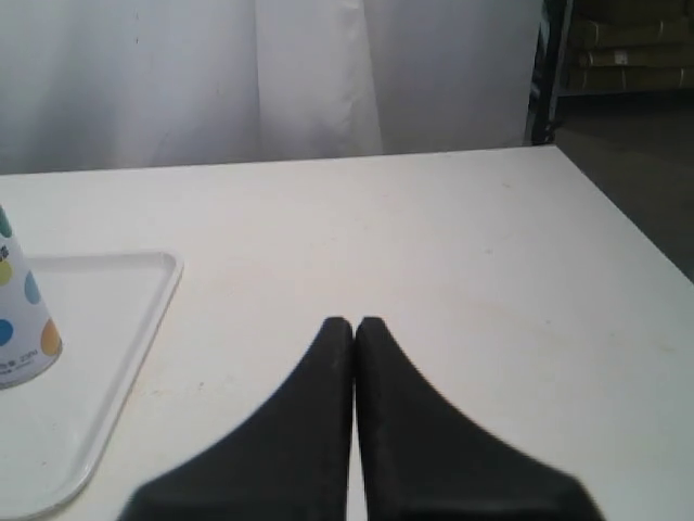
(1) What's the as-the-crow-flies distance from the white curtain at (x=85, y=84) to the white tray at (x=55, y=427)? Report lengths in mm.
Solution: 581 millimeters.
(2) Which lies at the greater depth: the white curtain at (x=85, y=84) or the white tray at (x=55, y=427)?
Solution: The white curtain.
